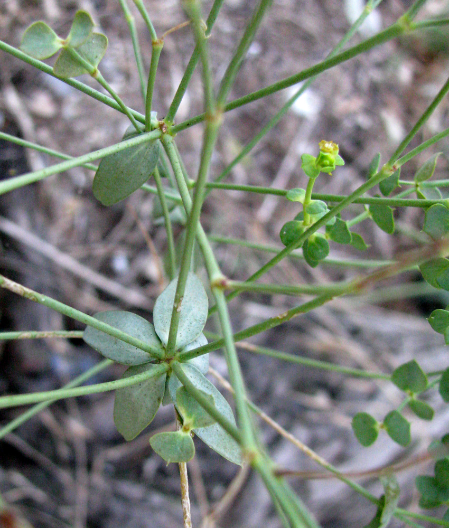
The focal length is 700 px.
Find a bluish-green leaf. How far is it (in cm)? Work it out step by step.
Position in the image: (223, 408)
Opposite edges: (183, 363), (237, 463)
Span in pixels = √((237 − 183)² + (463 − 363)²) = 114 px
Actual span ≈ 1.8 cm
Distance from the camera = focal length × actual span ÷ span in pixels = 700 × 1.8 ÷ 114 = 11.1 cm
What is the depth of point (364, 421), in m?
0.127
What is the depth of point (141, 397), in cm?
11.2
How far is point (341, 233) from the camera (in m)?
0.121
